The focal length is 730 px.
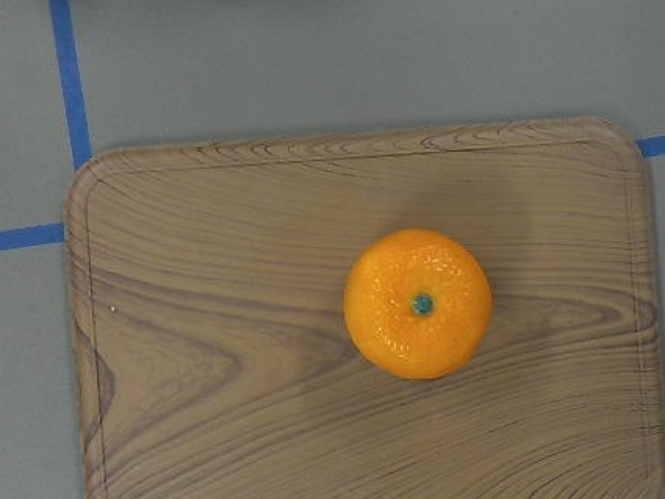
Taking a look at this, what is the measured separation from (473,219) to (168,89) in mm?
175

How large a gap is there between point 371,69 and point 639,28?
0.15 metres

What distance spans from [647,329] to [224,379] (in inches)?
8.70

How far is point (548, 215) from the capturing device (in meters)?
0.37

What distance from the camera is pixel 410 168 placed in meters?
0.37

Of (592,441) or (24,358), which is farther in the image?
(24,358)

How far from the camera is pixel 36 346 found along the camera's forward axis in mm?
395

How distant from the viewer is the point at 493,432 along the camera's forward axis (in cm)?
37.1

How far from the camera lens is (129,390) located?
15.09 inches

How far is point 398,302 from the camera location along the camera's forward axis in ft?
1.05

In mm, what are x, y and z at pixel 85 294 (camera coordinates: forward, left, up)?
(386, 126, -23)

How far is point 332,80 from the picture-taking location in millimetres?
390

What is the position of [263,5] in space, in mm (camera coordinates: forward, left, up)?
(394, 36, 130)

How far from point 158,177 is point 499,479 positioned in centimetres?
23.5

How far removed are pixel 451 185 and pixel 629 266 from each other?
10.2 cm

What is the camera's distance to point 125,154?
1.270 ft

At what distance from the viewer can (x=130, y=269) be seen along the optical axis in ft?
1.26

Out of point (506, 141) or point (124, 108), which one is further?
point (124, 108)

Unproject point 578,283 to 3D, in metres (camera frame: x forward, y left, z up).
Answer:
(0.367, -0.127, -0.018)

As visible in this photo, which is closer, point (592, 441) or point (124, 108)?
point (592, 441)

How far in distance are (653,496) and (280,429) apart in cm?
19.8
